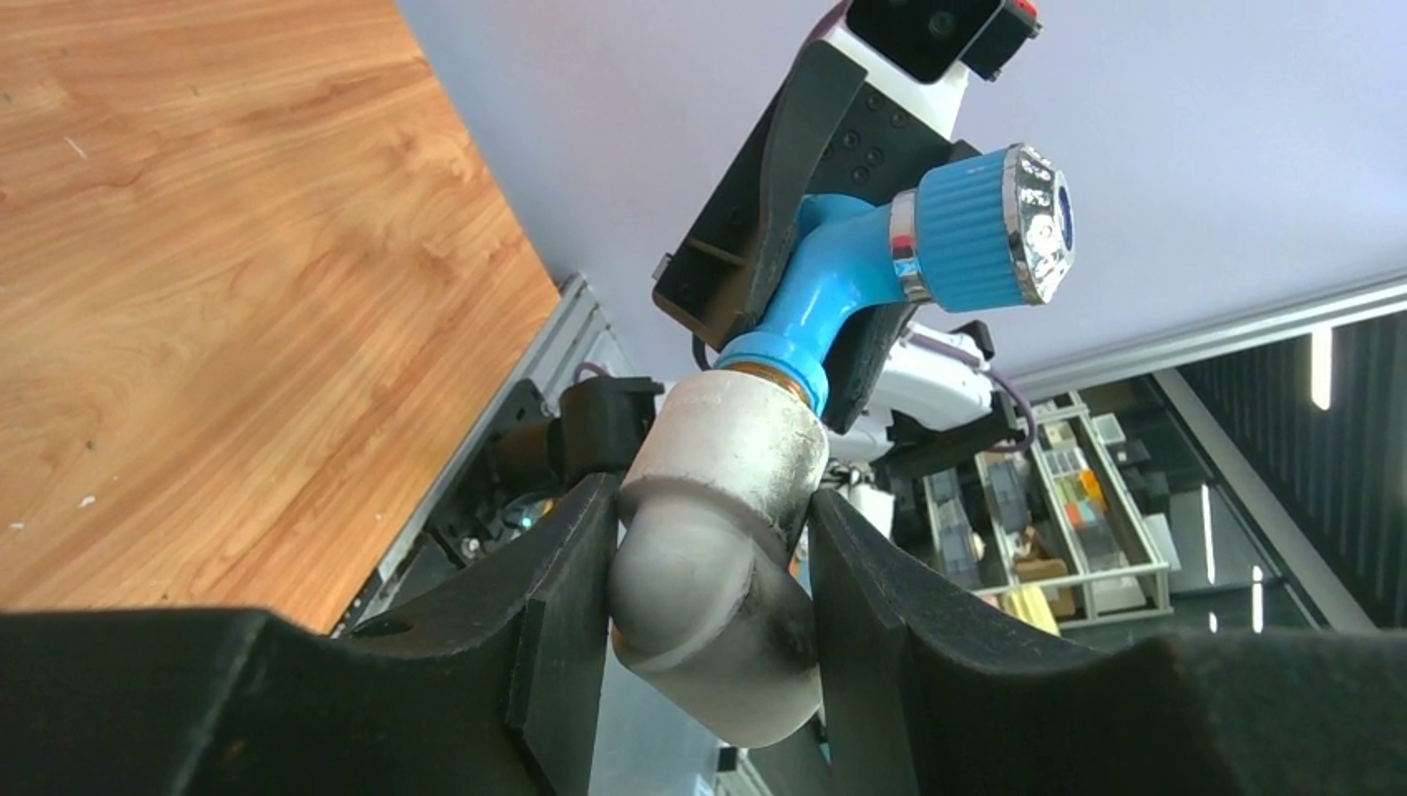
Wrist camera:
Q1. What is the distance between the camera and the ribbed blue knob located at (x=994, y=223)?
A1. That's 0.155 m.

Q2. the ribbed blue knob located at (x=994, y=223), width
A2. About 0.035 m, judging by the image.

